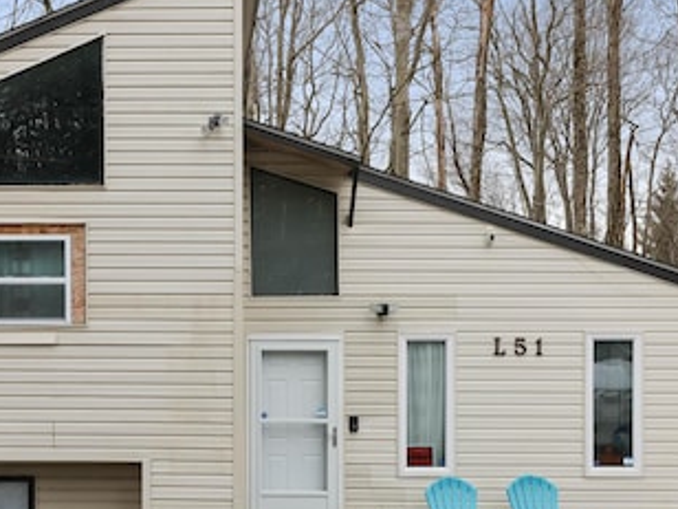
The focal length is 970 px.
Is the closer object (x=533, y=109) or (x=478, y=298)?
(x=478, y=298)

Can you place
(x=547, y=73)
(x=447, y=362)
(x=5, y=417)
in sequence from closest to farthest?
(x=5, y=417) < (x=447, y=362) < (x=547, y=73)

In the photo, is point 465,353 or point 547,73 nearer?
point 465,353

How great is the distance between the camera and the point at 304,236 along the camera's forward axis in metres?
9.82

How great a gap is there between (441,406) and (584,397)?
138 centimetres

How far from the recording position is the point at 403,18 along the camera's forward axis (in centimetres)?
2103

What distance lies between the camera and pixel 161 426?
333 inches

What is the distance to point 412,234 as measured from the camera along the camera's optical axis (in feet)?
32.5

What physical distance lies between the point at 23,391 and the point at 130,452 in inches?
43.5

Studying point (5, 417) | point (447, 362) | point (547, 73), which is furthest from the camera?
point (547, 73)

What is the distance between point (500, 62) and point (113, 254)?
19.2 m

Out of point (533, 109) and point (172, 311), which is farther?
point (533, 109)

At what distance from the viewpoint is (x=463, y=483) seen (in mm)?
9274

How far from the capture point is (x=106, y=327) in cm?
845

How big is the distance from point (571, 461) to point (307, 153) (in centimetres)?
396

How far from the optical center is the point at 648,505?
390 inches

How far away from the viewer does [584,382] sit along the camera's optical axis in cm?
991

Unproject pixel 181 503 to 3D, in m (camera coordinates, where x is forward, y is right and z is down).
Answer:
(8.46, -1.39, 2.21)

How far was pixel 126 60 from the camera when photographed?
864 centimetres

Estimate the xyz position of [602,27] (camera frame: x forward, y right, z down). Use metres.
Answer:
(21.82, 5.45, -4.75)

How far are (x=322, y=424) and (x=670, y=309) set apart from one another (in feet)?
11.7

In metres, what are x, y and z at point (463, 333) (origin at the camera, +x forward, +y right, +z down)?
(9.87, 1.21, 0.79)

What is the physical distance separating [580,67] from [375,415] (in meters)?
10.8
